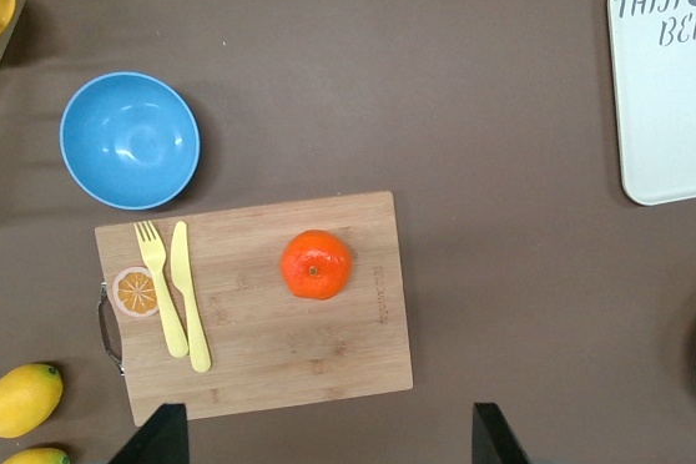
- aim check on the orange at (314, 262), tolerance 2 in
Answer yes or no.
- yes
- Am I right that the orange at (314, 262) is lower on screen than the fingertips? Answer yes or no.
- no
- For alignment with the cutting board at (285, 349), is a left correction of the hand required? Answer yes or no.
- yes
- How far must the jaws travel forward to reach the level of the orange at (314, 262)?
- about 32.4 cm
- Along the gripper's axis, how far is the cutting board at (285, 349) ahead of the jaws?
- about 38.6 cm
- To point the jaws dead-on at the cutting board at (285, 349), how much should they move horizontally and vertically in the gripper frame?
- left: 7.9 cm, then down: 10.9 cm
